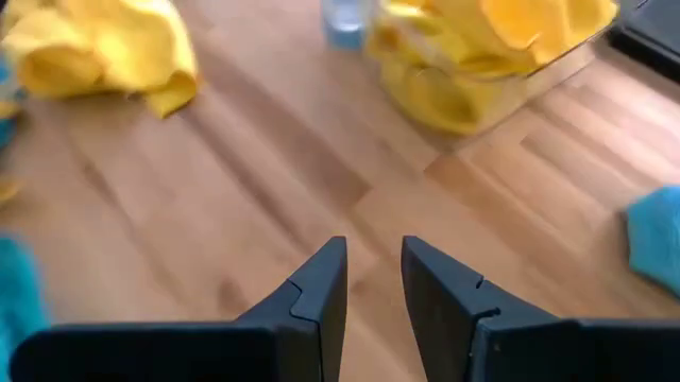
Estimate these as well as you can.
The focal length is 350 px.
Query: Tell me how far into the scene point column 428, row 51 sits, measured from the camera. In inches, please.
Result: 11.5 inches
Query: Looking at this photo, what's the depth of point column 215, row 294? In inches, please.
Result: 10.9 inches
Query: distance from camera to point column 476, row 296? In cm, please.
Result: 6.7 centimeters
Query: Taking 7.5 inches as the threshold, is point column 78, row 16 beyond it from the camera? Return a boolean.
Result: True
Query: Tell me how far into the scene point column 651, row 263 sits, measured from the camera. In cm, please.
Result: 26.6 centimeters
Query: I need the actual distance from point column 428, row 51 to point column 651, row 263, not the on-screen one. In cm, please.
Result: 24.4 centimeters
